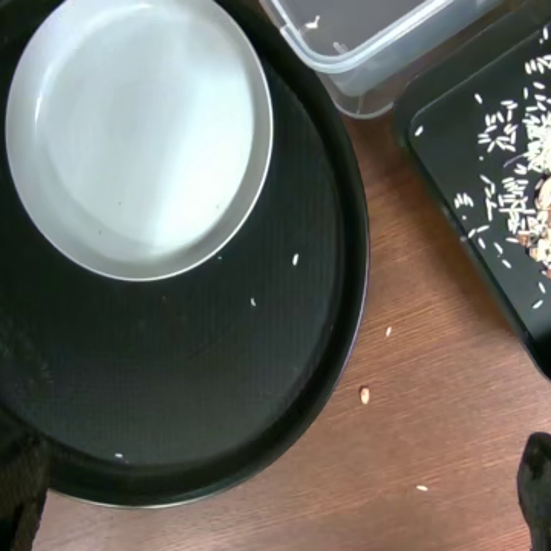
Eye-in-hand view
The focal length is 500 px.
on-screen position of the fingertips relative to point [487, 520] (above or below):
above
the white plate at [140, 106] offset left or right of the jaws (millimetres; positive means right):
-94
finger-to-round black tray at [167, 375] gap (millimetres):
267
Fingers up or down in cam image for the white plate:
up
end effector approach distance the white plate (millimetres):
270
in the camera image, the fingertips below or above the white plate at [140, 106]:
below
